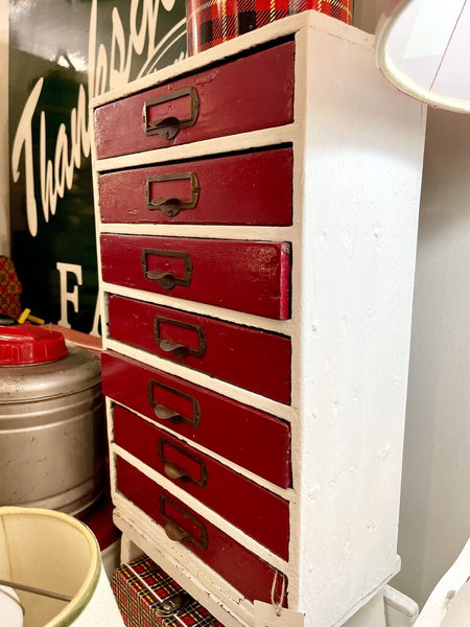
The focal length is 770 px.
what is distance of the brass drawer pull seen at [178, 529] to the camera
I need it in cm.
Approx. 89.8cm
Could you tell me how far apart the plaid patterned box seen at [155, 598] and the brass drawer pull seen at [178, 529] really are (cm)?
Approx. 11.1cm
Along the viewing direction, how far away is the plaid patterned box seen at [155, 598] (cm)?
Approx. 94.2cm
Tell me the distance from the viewpoint to the metal handle grip seen at [170, 120]. I need it in cm.
Approx. 80.8cm
